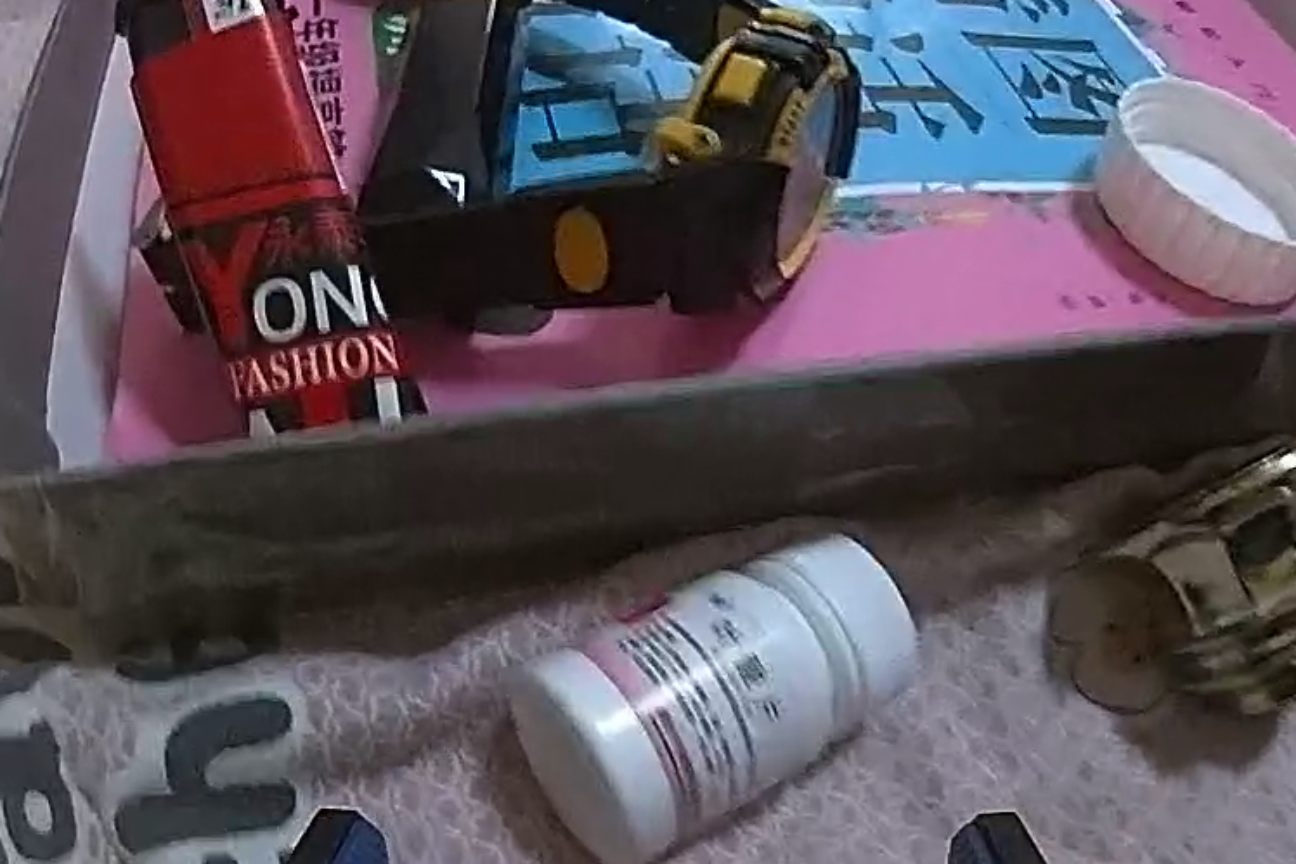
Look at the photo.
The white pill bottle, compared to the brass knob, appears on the left side in the image.
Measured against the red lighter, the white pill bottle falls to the right in the image.
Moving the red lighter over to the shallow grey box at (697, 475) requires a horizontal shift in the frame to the right.
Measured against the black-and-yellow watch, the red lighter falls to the left in the image.
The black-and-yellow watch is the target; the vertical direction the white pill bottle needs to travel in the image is up.
